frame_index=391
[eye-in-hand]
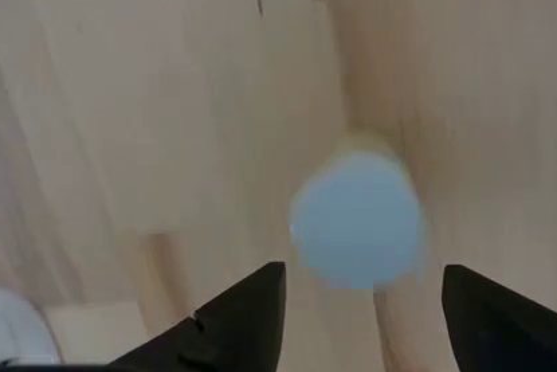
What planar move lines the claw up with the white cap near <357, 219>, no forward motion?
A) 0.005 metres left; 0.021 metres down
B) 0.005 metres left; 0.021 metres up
B
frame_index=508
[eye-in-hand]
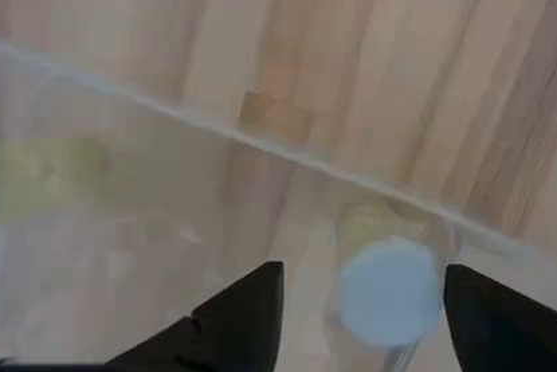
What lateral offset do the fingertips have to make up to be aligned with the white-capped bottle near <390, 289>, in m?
0.004 metres right
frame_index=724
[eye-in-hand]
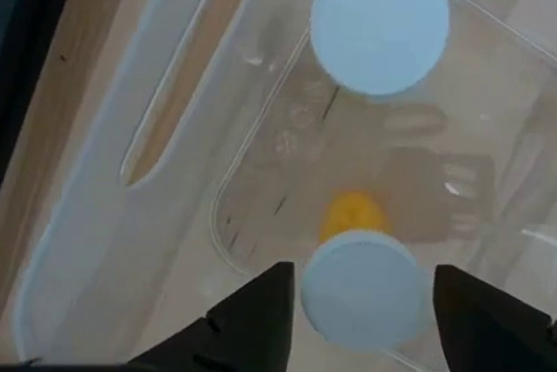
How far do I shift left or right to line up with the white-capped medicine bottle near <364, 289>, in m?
0.004 metres left
